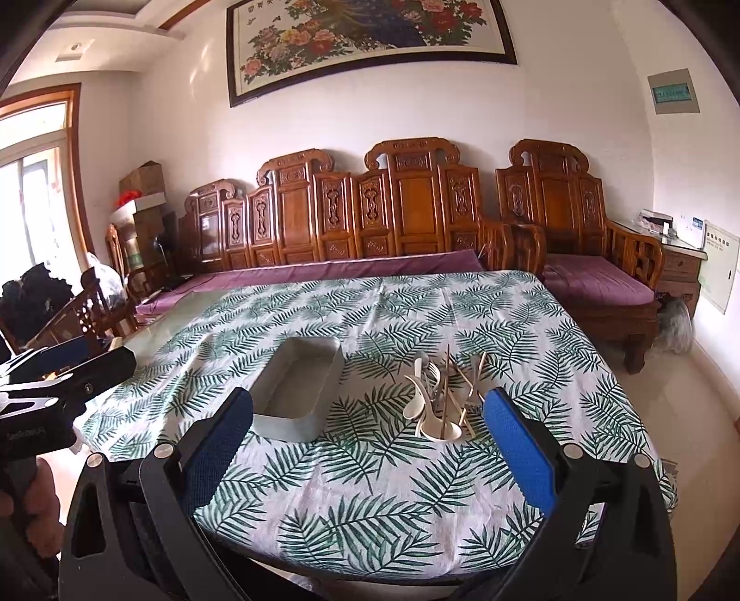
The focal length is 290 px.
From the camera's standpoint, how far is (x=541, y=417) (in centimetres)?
35.0

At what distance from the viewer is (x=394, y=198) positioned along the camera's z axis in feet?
4.797

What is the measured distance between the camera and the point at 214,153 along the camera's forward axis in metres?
1.574

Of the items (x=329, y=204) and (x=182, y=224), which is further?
(x=182, y=224)

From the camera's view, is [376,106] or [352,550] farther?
[376,106]

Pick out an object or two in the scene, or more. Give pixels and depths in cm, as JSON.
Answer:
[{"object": "leaf-patterned tabletop", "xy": [370, 486], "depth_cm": 30.7}, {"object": "grey metal tin", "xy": [301, 393], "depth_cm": 47.8}]

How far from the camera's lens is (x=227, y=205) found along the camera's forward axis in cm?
168.1

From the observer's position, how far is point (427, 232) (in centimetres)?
147.3

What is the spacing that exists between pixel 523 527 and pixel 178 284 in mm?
2123

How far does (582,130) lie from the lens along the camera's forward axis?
1071 mm

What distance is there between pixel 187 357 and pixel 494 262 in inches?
45.36

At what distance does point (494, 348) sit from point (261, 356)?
496 millimetres

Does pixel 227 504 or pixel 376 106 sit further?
pixel 376 106

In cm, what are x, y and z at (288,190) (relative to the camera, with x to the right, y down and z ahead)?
(-48.8, -73.6, 156.9)

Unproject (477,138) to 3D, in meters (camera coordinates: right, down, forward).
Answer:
(0.602, -0.960, 1.285)

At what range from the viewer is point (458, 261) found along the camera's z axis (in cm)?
130.4

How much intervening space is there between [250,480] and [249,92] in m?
2.055

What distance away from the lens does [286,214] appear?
161.2 centimetres
